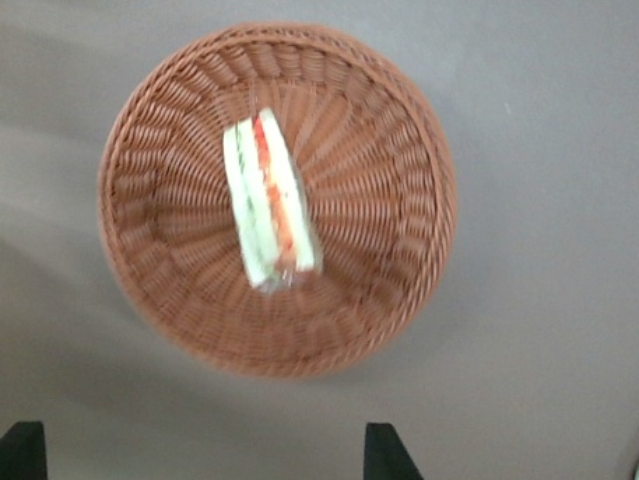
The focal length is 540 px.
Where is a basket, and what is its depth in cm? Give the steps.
Position in the image: (368, 147)
Opposite edges: (99, 200), (455, 200)
Apparent span = 455 - 99 = 356 px
Real span: about 29.0 cm
Distance = focal length * real span / apparent span = 540 * 29.0 / 356 = 44.0 cm
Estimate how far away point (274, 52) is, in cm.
42.5
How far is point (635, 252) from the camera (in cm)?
46.5
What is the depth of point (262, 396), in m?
0.545
